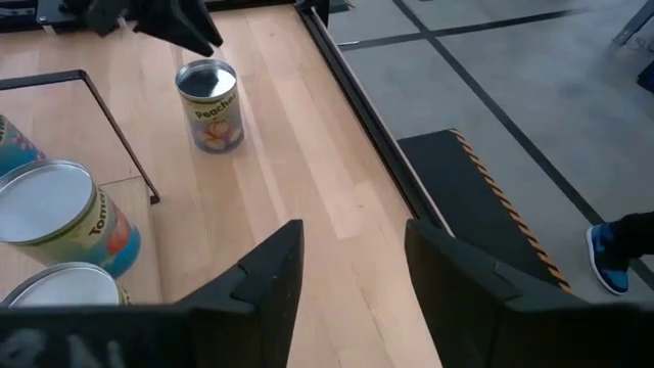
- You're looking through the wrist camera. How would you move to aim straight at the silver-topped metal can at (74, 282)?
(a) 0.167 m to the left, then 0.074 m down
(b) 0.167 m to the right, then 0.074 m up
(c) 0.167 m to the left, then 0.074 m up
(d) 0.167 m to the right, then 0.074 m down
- a
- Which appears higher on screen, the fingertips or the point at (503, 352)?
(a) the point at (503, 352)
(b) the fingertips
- b
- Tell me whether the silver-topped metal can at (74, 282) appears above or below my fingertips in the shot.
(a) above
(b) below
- b
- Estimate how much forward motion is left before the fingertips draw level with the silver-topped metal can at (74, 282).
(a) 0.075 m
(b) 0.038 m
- a
